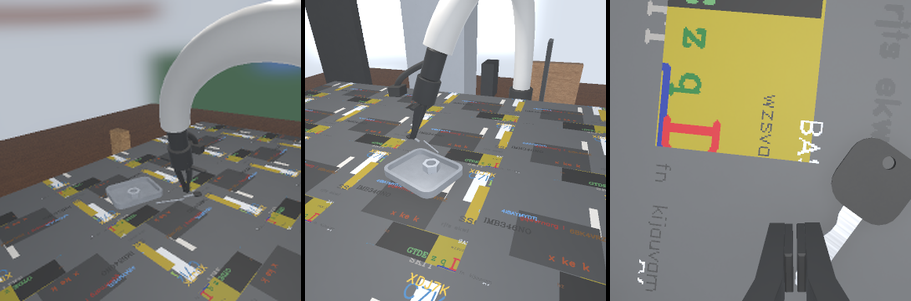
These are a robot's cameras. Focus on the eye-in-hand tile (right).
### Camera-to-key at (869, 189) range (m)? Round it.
0.11

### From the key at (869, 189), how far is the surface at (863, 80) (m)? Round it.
0.03

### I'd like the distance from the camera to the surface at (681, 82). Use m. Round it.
0.12

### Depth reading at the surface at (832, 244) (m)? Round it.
0.11

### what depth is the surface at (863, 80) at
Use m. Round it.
0.11

